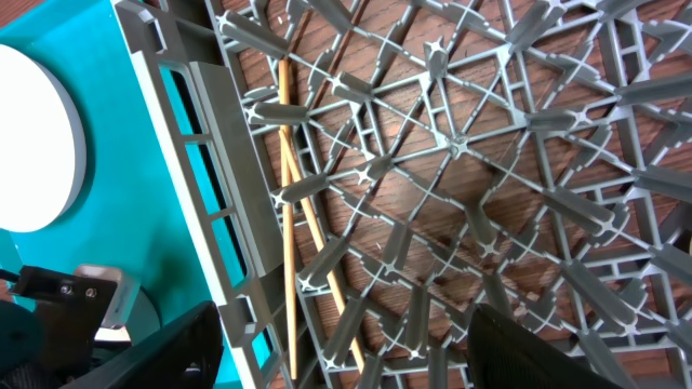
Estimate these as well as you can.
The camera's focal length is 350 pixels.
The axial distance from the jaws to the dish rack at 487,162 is 16.4 cm.
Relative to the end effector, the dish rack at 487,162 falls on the right.
